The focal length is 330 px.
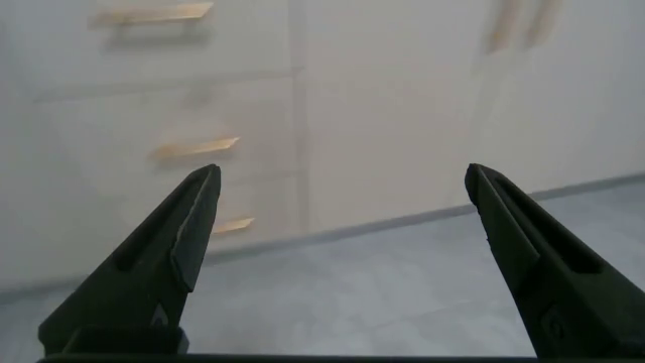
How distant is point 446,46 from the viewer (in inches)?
25.38

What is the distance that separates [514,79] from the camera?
29.43 inches

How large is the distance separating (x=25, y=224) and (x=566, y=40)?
3.999ft

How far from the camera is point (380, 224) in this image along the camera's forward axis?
101.1 cm

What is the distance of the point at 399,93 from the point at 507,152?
438mm

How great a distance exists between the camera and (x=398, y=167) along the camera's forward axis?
853mm

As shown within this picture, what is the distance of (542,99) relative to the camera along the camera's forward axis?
0.82 meters

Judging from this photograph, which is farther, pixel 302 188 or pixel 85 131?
pixel 302 188

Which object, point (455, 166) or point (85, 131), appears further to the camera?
point (455, 166)

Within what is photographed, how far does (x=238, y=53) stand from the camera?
54.9 cm

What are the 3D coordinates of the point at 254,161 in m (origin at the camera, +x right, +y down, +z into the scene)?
(-0.143, -0.038, 0.713)

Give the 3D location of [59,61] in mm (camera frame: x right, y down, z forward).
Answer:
(-389, -177, 485)

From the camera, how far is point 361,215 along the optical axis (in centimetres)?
94.9

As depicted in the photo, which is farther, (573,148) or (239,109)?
(573,148)

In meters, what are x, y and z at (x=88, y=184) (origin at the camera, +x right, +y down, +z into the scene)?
(-0.458, 0.009, 0.642)

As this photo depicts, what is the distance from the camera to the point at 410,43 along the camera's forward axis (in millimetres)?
622

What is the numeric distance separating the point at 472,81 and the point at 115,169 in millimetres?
765

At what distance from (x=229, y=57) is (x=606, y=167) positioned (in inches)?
50.98

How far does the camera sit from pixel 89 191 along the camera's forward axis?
65.3cm

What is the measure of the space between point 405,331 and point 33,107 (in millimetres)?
875

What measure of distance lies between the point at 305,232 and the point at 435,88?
50.8 centimetres
